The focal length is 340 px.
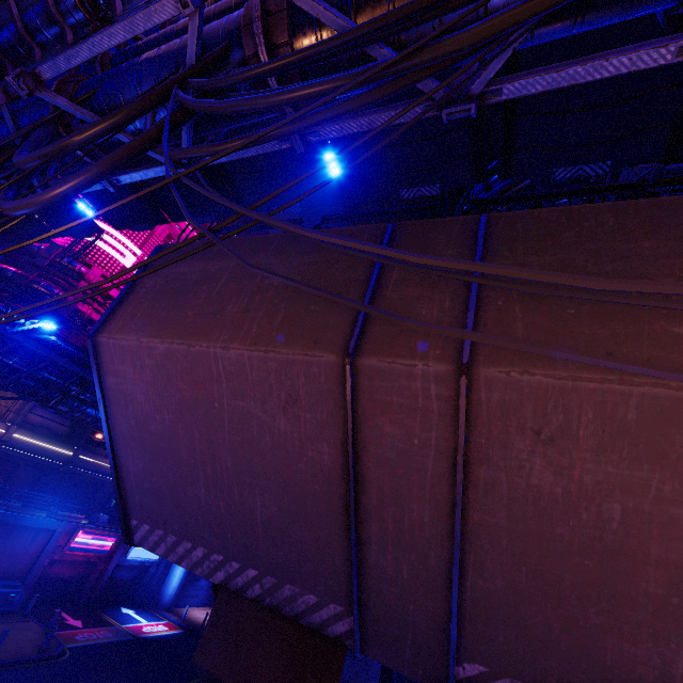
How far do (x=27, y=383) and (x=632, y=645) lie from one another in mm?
22972

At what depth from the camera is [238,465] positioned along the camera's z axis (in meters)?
5.82

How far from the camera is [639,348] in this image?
11.2 ft

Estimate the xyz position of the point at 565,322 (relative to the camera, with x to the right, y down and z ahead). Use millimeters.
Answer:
(2493, -208, 3809)

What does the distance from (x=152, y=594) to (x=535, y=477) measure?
37060mm

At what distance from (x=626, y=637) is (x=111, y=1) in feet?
46.7

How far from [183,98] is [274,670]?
8668 millimetres

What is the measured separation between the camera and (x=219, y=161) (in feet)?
20.8

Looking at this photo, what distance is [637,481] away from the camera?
11.1 ft

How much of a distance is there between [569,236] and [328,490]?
190 inches

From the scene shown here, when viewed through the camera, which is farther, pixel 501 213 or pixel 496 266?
pixel 501 213

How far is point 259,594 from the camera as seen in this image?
624 centimetres

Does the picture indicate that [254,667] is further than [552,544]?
Yes

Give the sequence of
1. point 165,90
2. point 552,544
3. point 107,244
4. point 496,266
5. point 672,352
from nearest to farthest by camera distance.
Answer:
1. point 496,266
2. point 672,352
3. point 552,544
4. point 165,90
5. point 107,244

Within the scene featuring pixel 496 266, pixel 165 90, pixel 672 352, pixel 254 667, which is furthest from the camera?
pixel 254 667

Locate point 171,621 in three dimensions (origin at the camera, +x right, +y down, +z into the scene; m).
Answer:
(-13.37, 22.01, 26.83)

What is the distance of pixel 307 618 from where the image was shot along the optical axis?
19.1 ft

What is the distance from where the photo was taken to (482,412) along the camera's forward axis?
390 cm

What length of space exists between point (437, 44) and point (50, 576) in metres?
34.0

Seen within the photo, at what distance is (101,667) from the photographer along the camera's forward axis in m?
17.9

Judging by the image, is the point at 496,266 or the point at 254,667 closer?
the point at 496,266

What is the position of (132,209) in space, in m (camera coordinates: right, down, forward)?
(-9.90, -6.25, 16.20)

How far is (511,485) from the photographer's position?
391 cm
